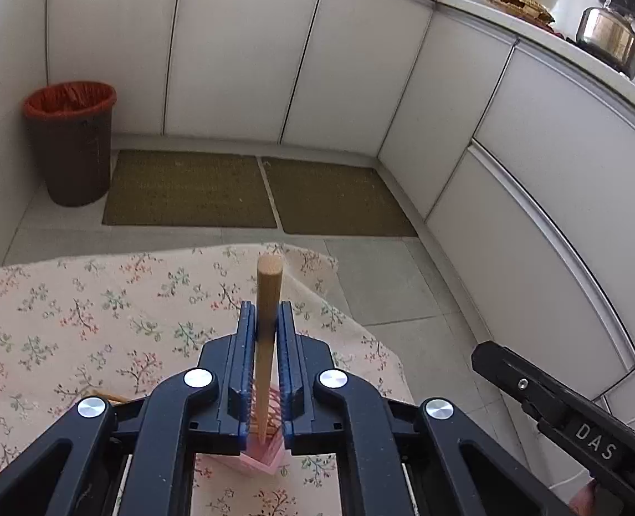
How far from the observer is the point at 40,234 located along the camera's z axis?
677 mm

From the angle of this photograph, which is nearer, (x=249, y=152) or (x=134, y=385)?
(x=134, y=385)

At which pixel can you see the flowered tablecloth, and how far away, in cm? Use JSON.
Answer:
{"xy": [73, 327], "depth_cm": 33.7}

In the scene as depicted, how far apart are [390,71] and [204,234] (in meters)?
0.827

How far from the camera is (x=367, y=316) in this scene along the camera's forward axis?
2.837ft

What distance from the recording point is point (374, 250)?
105.1cm

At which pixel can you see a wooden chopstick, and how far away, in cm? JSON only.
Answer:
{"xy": [267, 304], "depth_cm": 11.0}

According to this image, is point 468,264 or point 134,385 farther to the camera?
point 468,264

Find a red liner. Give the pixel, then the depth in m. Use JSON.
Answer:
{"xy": [72, 103], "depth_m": 0.708}

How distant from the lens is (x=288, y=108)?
3.486 feet

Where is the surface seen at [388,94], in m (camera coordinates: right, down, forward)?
(0.269, -0.573, 1.109)

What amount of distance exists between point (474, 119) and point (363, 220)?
0.491 m

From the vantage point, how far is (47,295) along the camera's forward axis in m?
0.345

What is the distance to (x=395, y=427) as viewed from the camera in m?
0.076

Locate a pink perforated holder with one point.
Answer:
(264, 458)

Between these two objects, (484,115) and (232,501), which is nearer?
(232,501)

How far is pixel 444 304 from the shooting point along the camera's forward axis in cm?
98.3

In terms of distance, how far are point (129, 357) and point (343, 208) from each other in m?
0.908

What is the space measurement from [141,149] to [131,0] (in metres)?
0.532

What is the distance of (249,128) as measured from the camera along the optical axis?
1.081 metres

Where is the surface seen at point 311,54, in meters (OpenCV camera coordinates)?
(-0.002, -0.628, 0.928)
